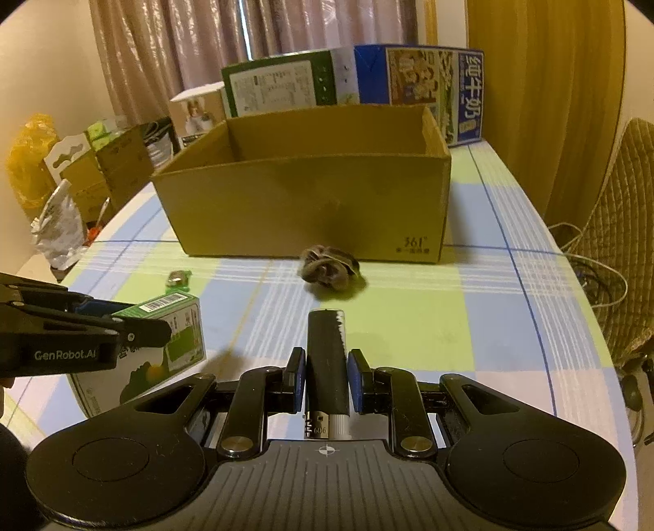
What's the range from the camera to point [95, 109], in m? 1.35m.
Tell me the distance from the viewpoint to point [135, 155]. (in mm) 1165mm.
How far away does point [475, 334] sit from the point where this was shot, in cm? 26cm.
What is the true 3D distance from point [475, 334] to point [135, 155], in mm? 1537mm.
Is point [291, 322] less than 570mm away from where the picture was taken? Yes.
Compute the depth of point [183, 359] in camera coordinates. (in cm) 21cm.
